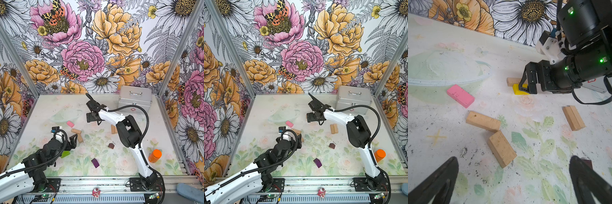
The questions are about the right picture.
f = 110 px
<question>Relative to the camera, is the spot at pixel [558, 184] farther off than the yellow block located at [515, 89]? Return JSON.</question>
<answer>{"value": false}</answer>
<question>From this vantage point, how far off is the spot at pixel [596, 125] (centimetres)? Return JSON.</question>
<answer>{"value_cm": 39.9}</answer>
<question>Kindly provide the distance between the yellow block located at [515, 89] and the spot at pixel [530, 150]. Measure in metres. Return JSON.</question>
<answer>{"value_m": 0.168}</answer>
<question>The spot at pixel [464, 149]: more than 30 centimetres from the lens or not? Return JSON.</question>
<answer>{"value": false}</answer>
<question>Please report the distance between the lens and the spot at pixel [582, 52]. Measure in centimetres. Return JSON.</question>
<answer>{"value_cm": 19.2}</answer>
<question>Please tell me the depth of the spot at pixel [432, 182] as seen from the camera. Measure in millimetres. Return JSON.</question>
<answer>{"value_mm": 70}</answer>
